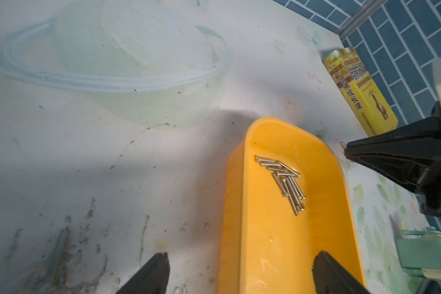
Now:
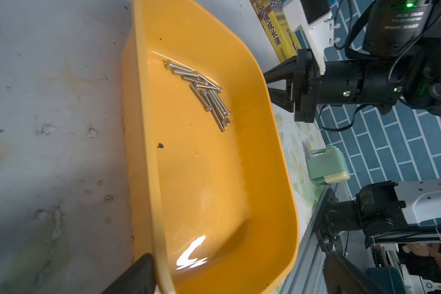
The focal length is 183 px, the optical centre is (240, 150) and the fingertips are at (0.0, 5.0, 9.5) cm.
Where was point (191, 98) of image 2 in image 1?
[272, 185]
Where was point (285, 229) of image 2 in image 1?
out of view
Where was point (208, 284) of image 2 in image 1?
out of view
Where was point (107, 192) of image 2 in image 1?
[211, 275]
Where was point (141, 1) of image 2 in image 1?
[252, 131]
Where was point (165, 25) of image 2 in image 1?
[261, 136]
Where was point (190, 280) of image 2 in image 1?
out of view
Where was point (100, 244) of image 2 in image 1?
out of view
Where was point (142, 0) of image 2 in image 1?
[253, 130]
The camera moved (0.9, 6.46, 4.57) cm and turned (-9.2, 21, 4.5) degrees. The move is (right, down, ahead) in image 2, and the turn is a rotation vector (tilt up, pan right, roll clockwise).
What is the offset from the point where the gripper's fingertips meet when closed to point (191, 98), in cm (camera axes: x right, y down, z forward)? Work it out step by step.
Match in image 1: (272, 185)
Lens distortion: small, but non-square pixels can throw off triangulation
Depth by eye ≈ 22.0 cm
Right of the camera ≈ -5.8 cm
Down from the camera ≈ -5.8 cm
From the fingertips = (right, down, depth) − fingertips = (-5.8, -5.8, 22.0) − (0.0, 5.0, 9.5) = (-5.8, -10.8, 12.5) cm
Would the fingertips close on that exact spot? no
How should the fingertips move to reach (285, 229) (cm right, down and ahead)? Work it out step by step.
Match in image 1: out of view, so can't triangulate
Depth by eye ≈ 21.6 cm
Right of the camera ≈ 5.3 cm
Down from the camera ≈ 8.7 cm
From the fingertips = (right, down, depth) − fingertips = (5.3, 8.7, 21.6) − (0.0, 5.0, 9.5) = (5.3, 3.7, 12.1) cm
Would the fingertips close on that exact spot? no
